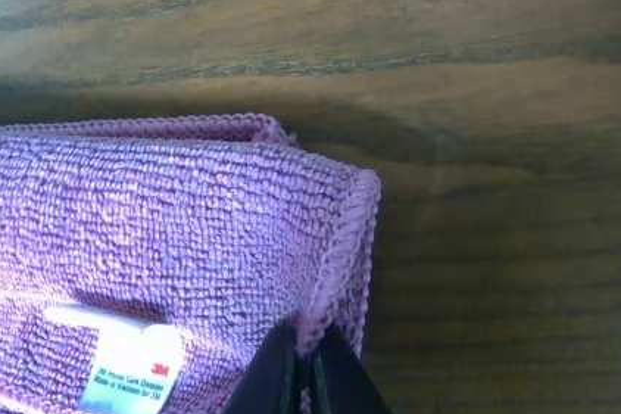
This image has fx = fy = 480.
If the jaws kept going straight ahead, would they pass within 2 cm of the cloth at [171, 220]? nope
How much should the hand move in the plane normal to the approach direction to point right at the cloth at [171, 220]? 2.6 cm left, then 2.4 cm up
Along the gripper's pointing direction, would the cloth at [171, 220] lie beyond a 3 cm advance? nope
